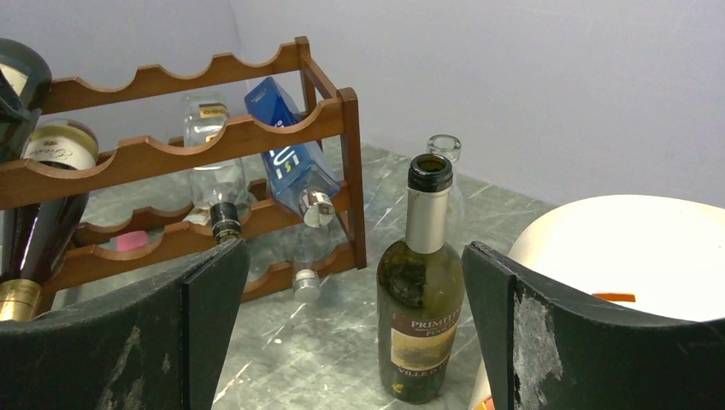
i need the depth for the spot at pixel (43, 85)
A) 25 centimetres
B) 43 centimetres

B

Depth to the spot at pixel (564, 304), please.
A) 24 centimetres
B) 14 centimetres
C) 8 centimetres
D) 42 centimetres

C

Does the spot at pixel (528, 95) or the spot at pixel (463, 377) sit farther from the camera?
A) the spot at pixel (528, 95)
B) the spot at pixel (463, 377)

A

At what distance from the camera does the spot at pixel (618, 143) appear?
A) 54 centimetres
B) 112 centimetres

A

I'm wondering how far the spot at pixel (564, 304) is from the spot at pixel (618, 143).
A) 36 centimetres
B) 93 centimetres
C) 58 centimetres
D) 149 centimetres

C

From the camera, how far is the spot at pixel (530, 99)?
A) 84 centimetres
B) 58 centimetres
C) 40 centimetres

B

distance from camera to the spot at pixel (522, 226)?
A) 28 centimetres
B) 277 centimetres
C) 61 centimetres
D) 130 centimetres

C

